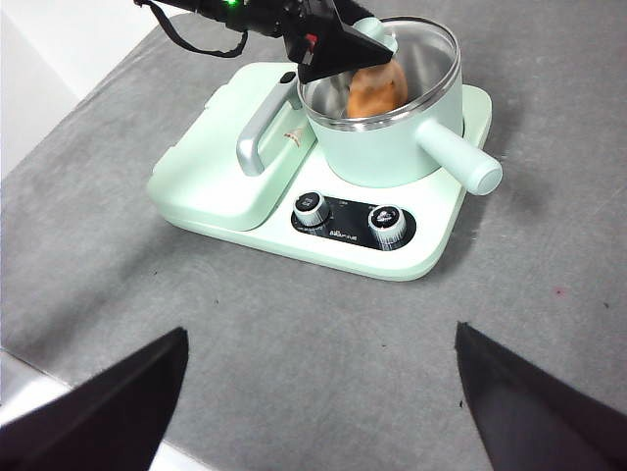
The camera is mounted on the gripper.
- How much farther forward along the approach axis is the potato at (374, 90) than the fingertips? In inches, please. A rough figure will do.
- ~13 inches
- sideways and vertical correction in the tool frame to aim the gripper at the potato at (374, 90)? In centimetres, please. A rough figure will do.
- Right by 5 centimetres / up by 5 centimetres
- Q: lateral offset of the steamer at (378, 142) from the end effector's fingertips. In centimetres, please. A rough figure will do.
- Right by 5 centimetres
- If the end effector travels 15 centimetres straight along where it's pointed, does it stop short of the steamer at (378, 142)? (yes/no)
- Yes
